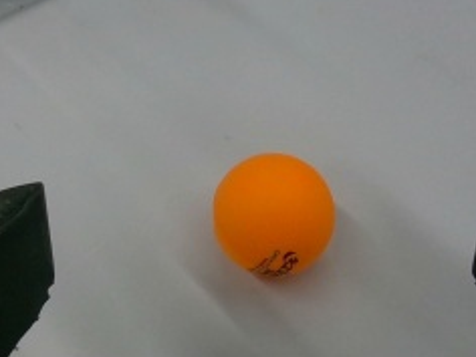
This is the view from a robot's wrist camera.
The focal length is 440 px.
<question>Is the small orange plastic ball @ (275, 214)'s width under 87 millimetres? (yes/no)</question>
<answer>yes</answer>
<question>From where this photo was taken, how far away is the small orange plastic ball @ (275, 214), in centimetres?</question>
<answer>~12.5 centimetres</answer>
